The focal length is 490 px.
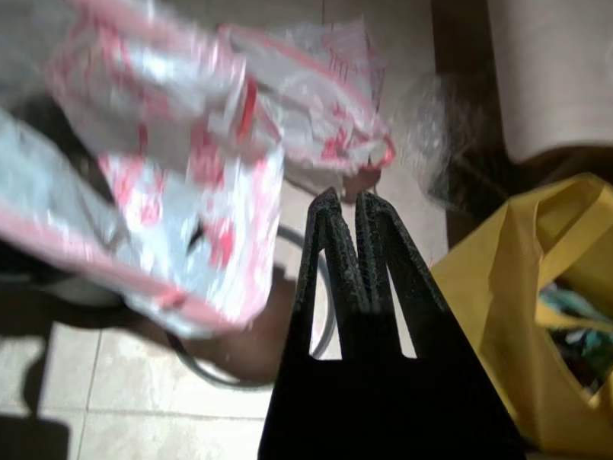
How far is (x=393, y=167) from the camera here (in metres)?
0.83

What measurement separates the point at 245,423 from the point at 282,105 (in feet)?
1.52

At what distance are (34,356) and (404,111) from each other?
69.1cm

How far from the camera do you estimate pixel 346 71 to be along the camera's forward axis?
721 mm

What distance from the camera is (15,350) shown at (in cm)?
69.1

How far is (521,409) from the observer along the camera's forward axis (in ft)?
1.89

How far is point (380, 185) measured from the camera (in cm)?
82.0

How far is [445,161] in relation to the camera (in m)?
0.80

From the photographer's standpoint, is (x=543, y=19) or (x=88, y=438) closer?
(x=543, y=19)

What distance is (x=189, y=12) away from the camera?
0.93 meters

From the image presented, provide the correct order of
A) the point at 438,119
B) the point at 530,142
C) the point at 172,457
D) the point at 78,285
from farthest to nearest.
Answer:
the point at 438,119 > the point at 172,457 > the point at 78,285 > the point at 530,142

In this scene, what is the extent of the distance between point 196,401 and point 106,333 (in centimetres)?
16.3

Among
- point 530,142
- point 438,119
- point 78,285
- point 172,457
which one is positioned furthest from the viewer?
point 438,119

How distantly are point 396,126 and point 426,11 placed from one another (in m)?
0.29

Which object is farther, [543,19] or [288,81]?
[288,81]

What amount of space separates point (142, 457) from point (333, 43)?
650mm

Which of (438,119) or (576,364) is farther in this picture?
(438,119)

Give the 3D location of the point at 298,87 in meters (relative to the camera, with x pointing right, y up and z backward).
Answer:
(-0.014, 0.208, -0.716)

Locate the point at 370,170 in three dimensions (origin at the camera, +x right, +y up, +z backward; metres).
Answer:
(0.105, 0.098, -0.819)

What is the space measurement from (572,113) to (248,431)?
553 mm

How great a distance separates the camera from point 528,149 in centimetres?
42.3

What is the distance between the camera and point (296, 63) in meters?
0.73

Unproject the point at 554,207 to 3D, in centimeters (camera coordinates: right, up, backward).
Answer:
(23.3, 2.1, -45.8)
